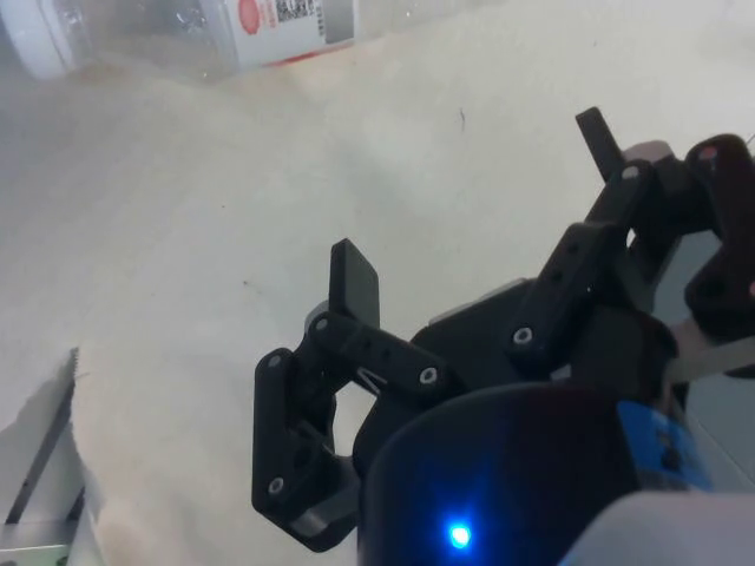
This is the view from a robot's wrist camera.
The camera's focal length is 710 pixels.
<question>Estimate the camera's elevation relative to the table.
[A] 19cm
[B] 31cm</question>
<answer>B</answer>
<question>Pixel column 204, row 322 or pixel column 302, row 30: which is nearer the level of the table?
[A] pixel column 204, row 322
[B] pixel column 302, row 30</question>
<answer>A</answer>
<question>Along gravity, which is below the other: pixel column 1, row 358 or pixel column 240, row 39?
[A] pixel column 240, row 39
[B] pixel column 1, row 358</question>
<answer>B</answer>
